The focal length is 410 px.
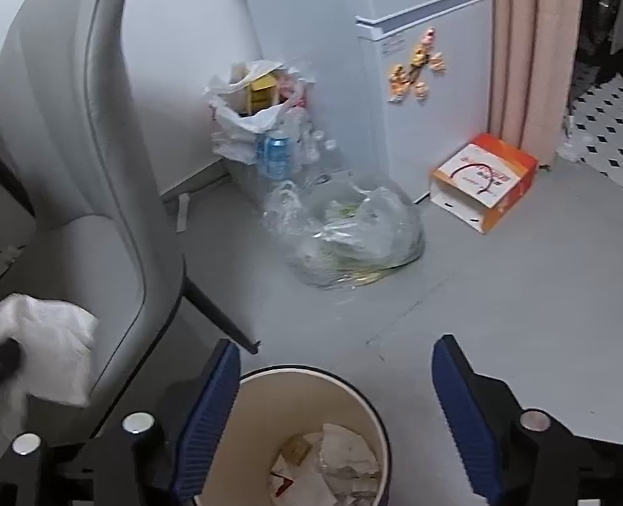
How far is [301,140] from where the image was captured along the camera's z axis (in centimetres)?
99.0

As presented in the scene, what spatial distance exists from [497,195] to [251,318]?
0.72 metres

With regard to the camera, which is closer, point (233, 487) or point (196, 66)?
point (233, 487)

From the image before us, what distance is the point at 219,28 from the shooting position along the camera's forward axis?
1.05 meters

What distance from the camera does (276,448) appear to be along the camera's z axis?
629 millimetres

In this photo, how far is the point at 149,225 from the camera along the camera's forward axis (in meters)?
0.52

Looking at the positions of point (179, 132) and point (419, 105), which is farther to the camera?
point (179, 132)

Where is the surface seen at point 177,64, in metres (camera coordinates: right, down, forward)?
(-0.403, -0.550, 1.057)

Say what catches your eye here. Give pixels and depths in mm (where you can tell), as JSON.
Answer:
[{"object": "round bin", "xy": [371, 420], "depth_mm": 426}, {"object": "grey floor", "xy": [565, 288], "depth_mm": 885}, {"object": "grey chair", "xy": [84, 156]}]

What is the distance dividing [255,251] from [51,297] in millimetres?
642

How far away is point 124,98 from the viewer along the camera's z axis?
1.438 feet

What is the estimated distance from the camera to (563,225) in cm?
99.7

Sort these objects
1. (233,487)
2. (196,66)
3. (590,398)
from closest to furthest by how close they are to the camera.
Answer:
(233,487), (590,398), (196,66)

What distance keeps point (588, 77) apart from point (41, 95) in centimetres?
191.6

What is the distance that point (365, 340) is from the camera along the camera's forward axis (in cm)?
93.3

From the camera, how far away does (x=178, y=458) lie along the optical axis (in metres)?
0.07

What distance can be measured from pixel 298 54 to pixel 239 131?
260 millimetres

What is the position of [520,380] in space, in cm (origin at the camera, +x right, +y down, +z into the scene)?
(45.8, 28.9, 78.3)
